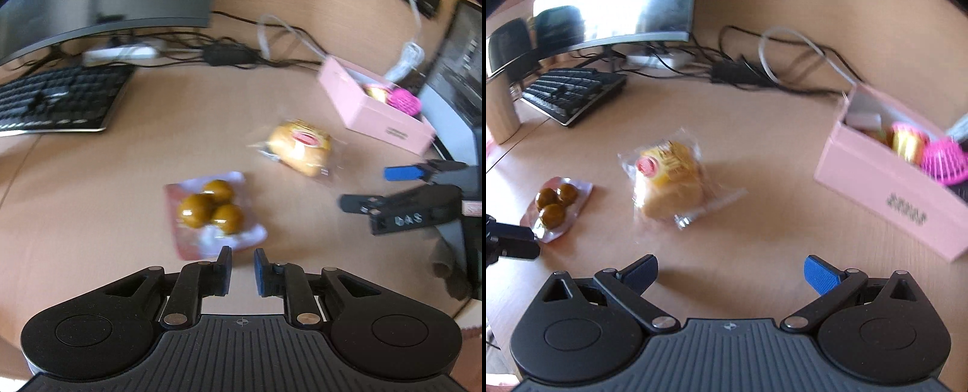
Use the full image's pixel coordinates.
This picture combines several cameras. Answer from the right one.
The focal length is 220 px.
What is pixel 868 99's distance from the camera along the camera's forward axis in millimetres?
271

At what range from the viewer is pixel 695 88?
349mm

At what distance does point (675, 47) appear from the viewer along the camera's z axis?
420 millimetres

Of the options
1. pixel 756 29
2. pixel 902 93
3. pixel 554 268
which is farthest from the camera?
pixel 756 29

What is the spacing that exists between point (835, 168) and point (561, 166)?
0.311m

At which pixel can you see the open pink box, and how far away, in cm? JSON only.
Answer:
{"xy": [887, 193], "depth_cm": 17.0}

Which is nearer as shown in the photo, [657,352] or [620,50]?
[657,352]

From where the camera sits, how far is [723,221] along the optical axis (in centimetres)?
18.4

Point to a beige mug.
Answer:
(501, 111)

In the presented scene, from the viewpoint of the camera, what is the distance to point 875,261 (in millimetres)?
160

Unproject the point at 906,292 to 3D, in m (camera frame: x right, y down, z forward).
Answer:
(0.073, 0.038, 0.066)

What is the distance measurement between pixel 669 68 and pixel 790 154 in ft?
1.115

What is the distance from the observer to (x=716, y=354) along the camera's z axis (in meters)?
0.045

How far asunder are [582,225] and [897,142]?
1.142 ft

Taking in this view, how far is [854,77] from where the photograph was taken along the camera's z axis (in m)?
0.306

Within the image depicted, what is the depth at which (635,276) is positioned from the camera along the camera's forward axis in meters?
0.098

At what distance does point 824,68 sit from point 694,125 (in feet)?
0.863

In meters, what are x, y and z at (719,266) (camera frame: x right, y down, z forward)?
(-0.009, 0.047, 0.158)

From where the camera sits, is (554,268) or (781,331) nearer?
(781,331)

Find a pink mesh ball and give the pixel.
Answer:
[944, 163]

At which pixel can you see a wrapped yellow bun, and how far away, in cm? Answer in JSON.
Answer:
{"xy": [670, 181], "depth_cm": 15.8}
